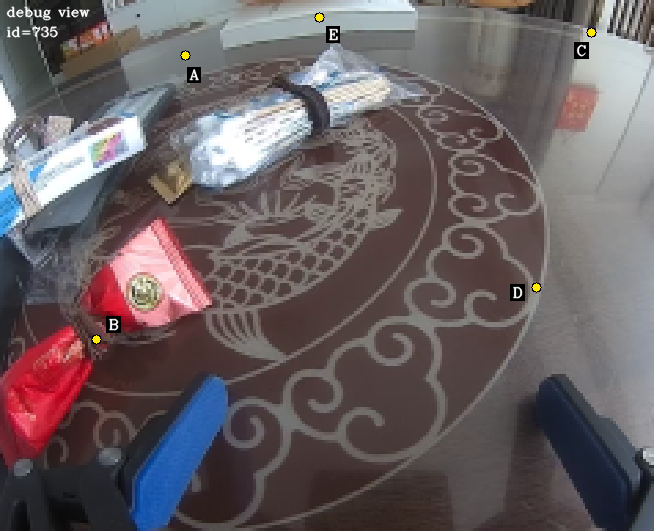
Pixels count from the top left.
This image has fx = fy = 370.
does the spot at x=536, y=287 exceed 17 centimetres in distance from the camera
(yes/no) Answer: no
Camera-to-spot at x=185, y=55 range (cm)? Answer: 35.0 centimetres
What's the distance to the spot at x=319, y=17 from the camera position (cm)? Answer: 31.5 centimetres
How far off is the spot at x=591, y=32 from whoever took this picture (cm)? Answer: 35.6 centimetres
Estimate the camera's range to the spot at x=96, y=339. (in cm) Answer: 11.7 centimetres
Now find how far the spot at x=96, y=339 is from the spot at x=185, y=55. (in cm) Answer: 36.1 centimetres
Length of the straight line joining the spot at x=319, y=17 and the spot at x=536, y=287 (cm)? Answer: 33.6 centimetres
